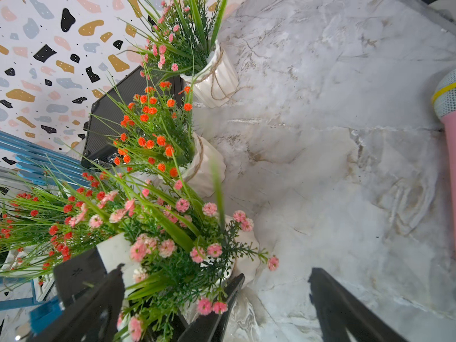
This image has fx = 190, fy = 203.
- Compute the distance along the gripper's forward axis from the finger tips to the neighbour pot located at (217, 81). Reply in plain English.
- Moving straight along its axis, the tool tip reaches the level of the neighbour pot located at (217, 81) after 12.2 inches.
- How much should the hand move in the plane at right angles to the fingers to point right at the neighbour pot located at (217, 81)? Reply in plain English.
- Aiming the tool tip at the neighbour pot located at (217, 81) without moving forward requires 0.2 inches left and 2.6 inches up.
